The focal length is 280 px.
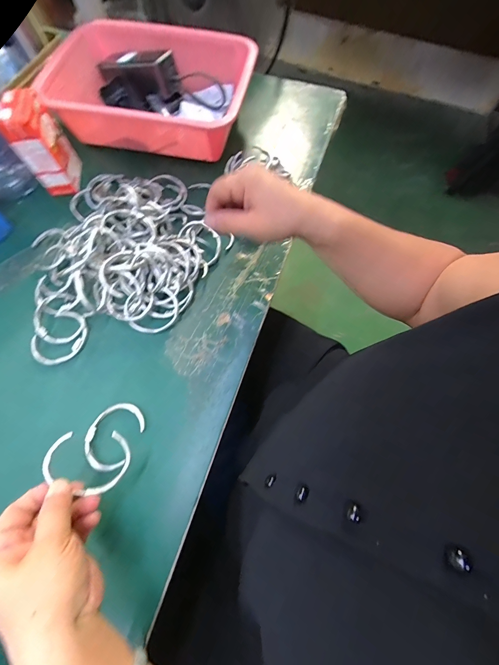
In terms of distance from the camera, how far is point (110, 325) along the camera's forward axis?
35.6 centimetres

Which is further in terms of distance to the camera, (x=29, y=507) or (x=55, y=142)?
(x=55, y=142)

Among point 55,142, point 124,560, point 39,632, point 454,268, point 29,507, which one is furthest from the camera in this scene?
point 55,142

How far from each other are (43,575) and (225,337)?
0.251 metres

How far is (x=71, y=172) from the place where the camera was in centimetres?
42.4

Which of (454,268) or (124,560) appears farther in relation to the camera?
(454,268)

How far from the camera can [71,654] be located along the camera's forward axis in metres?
0.177

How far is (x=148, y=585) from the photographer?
0.866 feet

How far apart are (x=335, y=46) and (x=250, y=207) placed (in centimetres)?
196.8

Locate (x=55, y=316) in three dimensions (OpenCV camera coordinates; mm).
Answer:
(-240, -20, 350)

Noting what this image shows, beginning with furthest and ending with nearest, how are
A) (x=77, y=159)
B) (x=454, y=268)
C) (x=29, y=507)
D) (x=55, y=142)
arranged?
(x=77, y=159) → (x=55, y=142) → (x=454, y=268) → (x=29, y=507)

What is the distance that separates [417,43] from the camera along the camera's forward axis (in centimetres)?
133.7

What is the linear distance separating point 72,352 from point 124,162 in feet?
1.163

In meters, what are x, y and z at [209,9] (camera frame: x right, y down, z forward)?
(-0.078, -0.627, 0.548)

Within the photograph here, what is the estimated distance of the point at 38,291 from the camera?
1.213ft

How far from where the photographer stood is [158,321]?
0.358 m

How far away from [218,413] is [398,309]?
25.5 centimetres

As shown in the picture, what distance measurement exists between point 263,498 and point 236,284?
251mm

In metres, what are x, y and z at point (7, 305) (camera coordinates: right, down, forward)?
(-0.320, -0.036, 0.373)

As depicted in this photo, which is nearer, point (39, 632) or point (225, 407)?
point (39, 632)

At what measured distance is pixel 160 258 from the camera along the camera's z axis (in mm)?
350

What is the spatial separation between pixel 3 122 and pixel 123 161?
17.7cm

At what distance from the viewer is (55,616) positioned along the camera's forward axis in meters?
0.181
